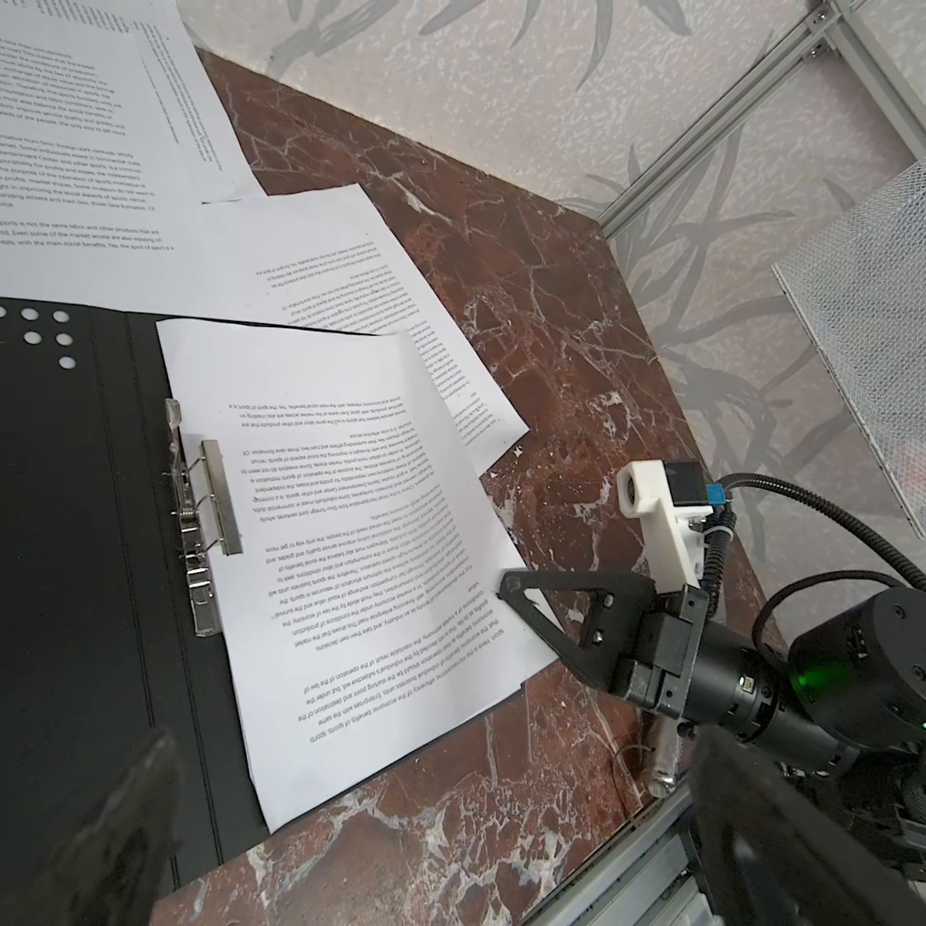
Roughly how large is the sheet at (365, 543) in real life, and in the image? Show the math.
True size ≈ 29.7 cm
Opposite edges: (322, 332), (409, 751)
Size in the image = √((409 − 322)² + (751 − 332)²) = 428 px
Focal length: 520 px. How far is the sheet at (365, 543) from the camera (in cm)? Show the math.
Depth = focal length × true size / size in the image = 520 × 29.7 / 428 = 36.1 cm
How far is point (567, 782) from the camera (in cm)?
40.1
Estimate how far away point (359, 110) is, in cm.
61.3
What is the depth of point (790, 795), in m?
0.074
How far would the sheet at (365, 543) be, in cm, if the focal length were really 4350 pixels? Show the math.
Depth = focal length × true size / size in the image = 4350 × 29.7 / 428 = 301.9 cm
